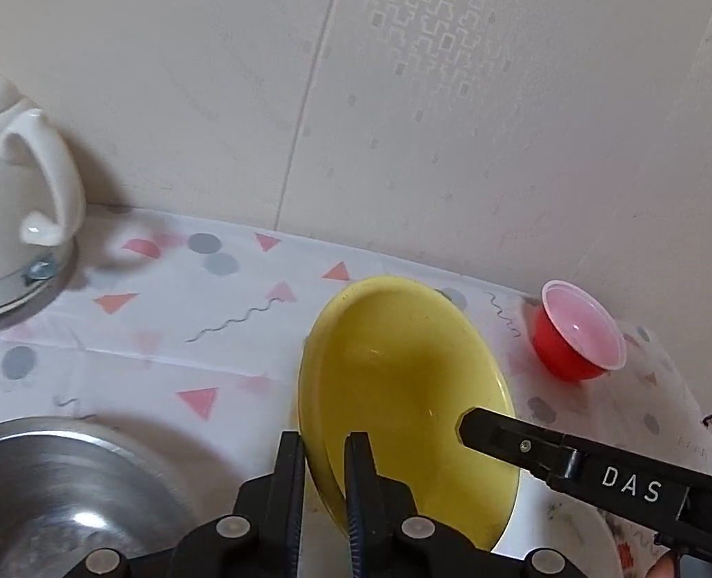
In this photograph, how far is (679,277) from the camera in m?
0.556

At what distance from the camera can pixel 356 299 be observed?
15.4cm

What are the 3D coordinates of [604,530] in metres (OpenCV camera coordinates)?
(0.180, 0.162, 0.225)

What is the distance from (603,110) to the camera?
368 mm

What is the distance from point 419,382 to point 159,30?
12.90 inches

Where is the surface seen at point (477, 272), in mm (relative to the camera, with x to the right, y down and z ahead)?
(147, -21, 497)

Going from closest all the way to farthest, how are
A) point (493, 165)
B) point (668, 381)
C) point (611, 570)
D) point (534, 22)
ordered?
point (611, 570) → point (534, 22) → point (493, 165) → point (668, 381)

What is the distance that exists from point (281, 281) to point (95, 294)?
15.8 centimetres

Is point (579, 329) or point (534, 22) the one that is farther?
point (579, 329)

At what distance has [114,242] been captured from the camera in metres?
0.334

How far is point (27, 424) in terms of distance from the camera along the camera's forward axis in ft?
0.497

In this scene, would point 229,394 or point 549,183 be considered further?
point 549,183

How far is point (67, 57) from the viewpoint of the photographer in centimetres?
26.2

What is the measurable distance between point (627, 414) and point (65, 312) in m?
0.538

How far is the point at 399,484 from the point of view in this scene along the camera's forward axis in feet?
0.321

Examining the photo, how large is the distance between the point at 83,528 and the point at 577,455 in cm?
23.3

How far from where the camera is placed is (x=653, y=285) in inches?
21.95

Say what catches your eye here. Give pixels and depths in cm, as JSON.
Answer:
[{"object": "yellow plate", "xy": [408, 396], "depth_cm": 19.6}]
